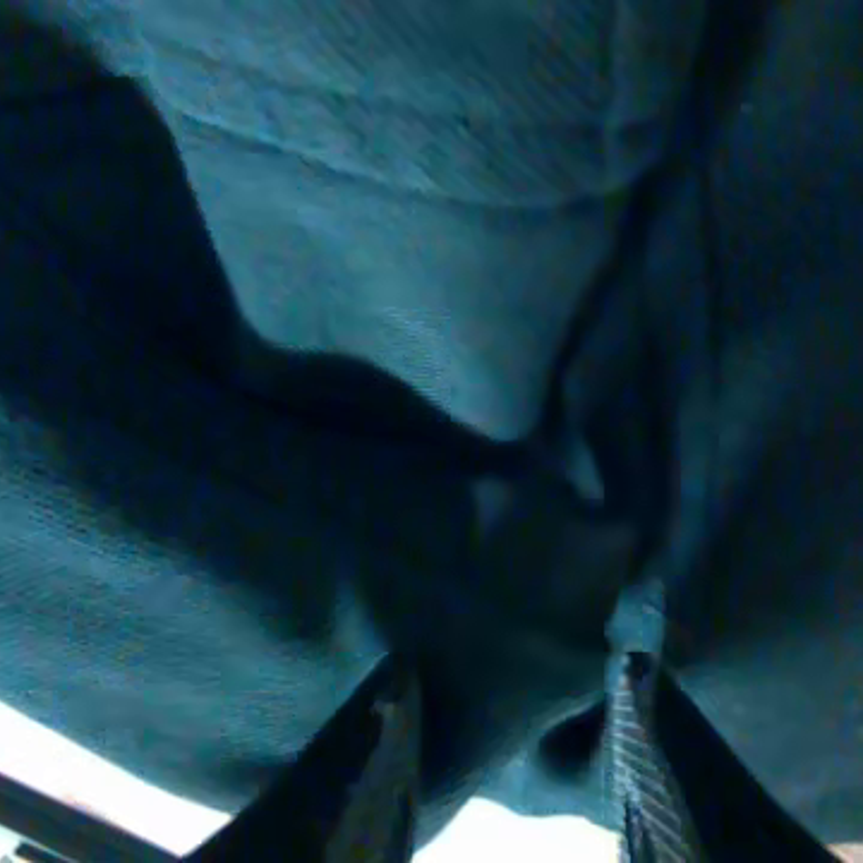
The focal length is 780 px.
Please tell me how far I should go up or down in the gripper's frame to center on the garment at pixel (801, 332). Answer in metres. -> up 0.043 metres
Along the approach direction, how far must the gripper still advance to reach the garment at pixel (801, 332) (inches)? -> roughly 0.7 inches
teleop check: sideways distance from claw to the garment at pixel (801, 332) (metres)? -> right 0.034 metres
